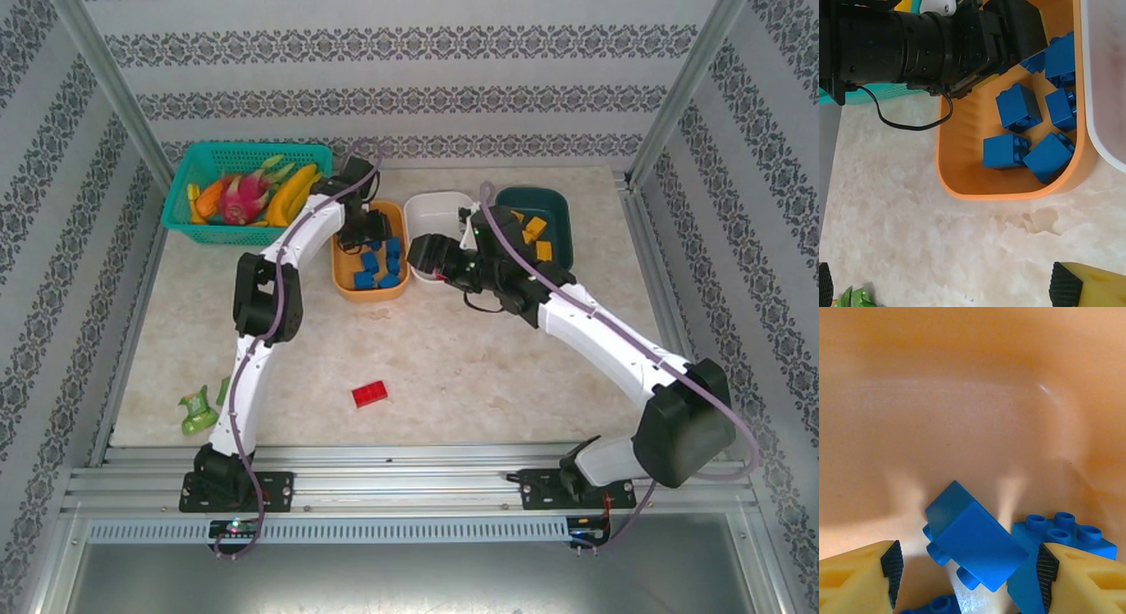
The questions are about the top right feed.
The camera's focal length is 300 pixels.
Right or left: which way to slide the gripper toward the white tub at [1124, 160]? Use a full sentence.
To reach the white tub at [1124, 160], the hand has to go right.
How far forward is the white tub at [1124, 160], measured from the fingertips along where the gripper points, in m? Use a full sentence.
Projected onto the approach axis, the distance from the fingertips to the white tub at [1124, 160] comes to 0.12 meters.
